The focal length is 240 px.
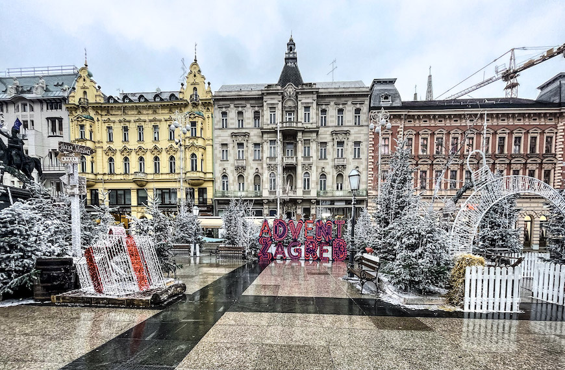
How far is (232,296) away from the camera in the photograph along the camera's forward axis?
7281 millimetres

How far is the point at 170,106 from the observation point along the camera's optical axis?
29.3m

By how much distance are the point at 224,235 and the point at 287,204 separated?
525 inches

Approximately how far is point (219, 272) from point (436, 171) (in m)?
26.5

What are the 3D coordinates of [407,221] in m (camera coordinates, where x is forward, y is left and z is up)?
(7.53, -3.92, -1.13)

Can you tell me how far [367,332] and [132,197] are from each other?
32.4 meters

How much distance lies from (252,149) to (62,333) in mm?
25817

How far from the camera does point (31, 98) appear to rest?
29.3m

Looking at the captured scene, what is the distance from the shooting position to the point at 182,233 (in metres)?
16.7

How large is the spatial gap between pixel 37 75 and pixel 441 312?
1909 inches

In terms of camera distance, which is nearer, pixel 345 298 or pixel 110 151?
pixel 345 298

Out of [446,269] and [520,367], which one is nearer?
[520,367]

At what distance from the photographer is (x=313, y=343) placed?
4582 millimetres

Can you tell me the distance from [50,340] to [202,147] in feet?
86.4

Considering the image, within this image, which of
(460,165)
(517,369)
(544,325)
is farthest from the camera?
(460,165)

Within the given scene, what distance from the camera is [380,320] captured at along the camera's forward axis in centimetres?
568

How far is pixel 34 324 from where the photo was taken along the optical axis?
17.1 feet

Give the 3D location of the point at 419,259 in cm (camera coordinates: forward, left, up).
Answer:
(702, -400, -217)

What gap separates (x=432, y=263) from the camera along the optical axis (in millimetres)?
6938

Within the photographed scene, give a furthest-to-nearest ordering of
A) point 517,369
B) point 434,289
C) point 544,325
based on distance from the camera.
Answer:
point 434,289, point 544,325, point 517,369

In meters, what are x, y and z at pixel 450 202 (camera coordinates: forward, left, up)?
(12.99, -9.09, -0.97)

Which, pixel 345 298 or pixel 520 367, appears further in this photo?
pixel 345 298

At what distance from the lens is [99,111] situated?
2966 centimetres
